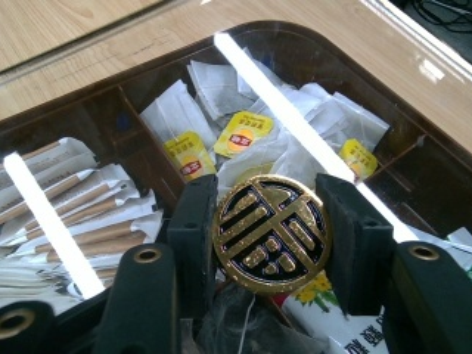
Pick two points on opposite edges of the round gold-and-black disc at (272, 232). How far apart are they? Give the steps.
Actual size ≈ 3.1 cm
Opposite edges: (272, 176), (272, 292)
Size in pixels = 292 − 176 = 116 px
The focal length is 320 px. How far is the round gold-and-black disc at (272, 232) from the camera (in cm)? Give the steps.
Distance = focal length × actual size / size in pixels = 320 × 3.1 / 116 = 8.6 cm
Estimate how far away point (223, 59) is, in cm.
21.4
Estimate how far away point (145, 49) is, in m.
0.286
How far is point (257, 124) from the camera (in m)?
0.185
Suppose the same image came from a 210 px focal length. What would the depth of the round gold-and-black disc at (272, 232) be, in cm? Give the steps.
Distance = focal length × actual size / size in pixels = 210 × 3.1 / 116 = 5.6 cm
